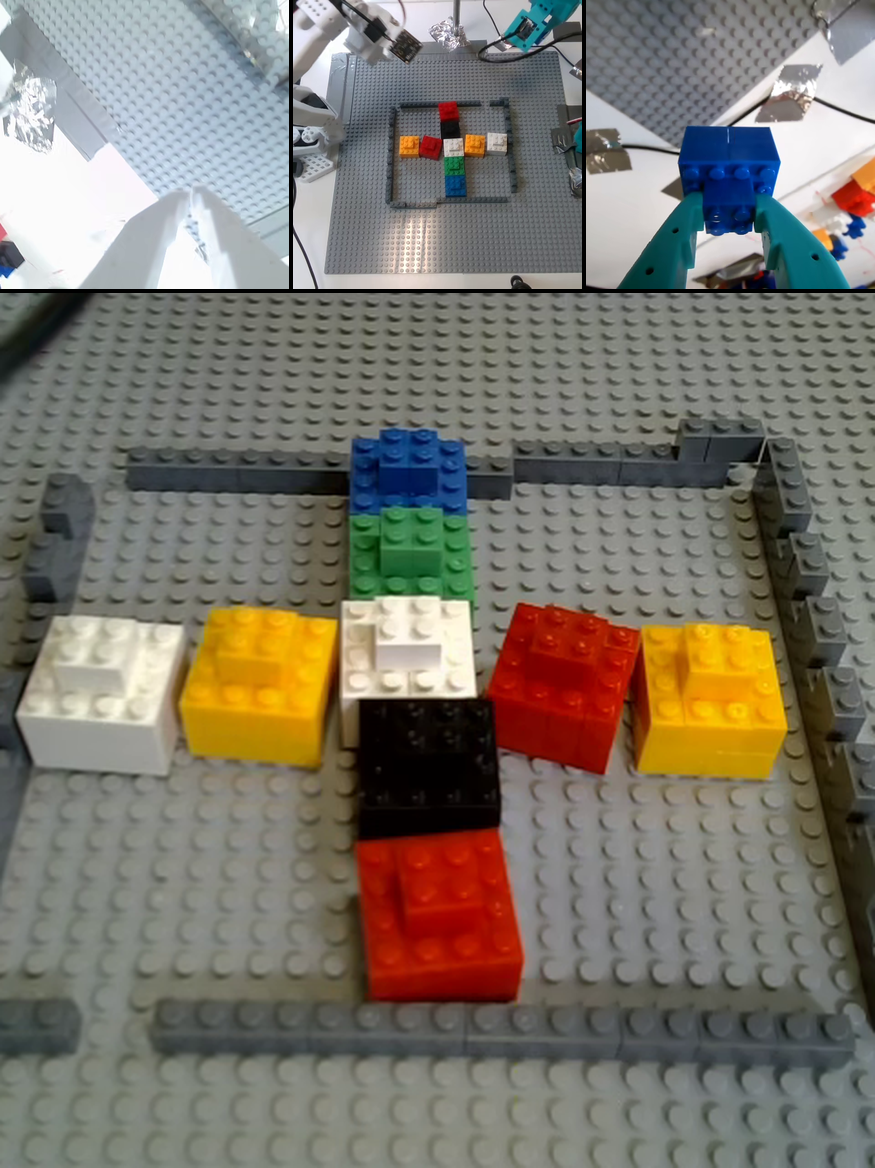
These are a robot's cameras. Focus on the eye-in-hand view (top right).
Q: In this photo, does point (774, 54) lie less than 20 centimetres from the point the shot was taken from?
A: Yep.
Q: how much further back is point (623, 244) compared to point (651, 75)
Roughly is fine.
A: 11 centimetres.
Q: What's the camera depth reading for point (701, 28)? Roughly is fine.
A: 14 centimetres.
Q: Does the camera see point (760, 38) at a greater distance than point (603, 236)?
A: Nope.
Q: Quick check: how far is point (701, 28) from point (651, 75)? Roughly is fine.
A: 4 centimetres.
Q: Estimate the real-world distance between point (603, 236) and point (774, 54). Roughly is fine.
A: 25 centimetres.
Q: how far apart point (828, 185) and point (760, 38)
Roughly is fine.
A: 19 centimetres.
